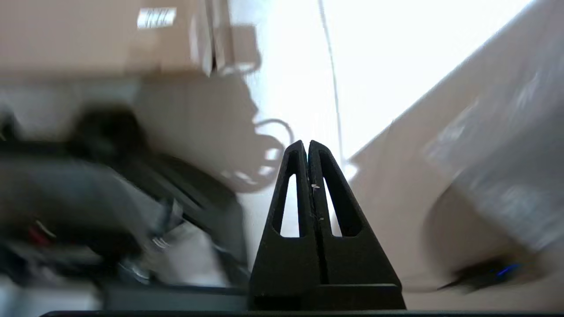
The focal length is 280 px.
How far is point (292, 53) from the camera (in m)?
0.504
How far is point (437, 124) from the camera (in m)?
0.548
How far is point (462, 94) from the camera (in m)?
0.520
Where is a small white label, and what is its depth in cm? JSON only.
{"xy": [155, 18], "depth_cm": 34.3}
